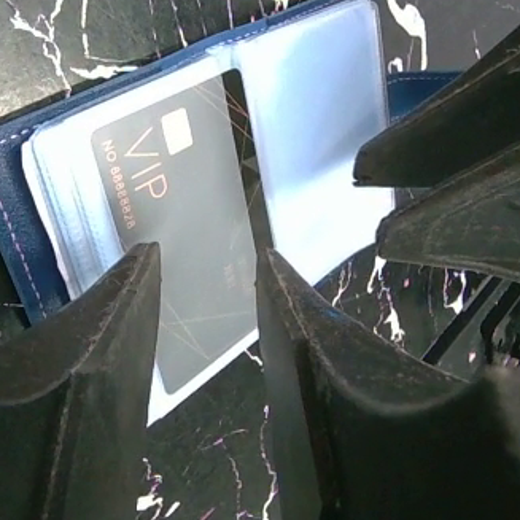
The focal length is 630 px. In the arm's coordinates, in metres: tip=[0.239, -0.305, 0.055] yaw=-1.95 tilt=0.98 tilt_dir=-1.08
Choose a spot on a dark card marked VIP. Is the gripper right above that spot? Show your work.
Dark card marked VIP: at (182, 225)
Going straight down, the gripper lands at: (138, 238)
Gap right in the picture ≈ 0.016 m
Gap up in the picture ≈ 0.001 m
Picture right, in the arm's axes = (cos(yaw), sin(yaw)) = (cos(-1.95), sin(-1.95)) = (-0.370, -0.929)
Picture up, in the arm's axes = (-sin(yaw), cos(yaw)) = (0.929, -0.370)
Move = gap right × picture right + gap up × picture up = 0.016 × (-0.370, -0.929) + 0.001 × (0.929, -0.370) = (-0.005, -0.015) m
New position = tip + move = (0.239, -0.305) + (-0.005, -0.015) = (0.234, -0.320) m
Distance to move = √((-0.005)² + (-0.015)²) = 0.016 m
Lined up (within 0.02 m)? 0.016 < 0.02, so yes
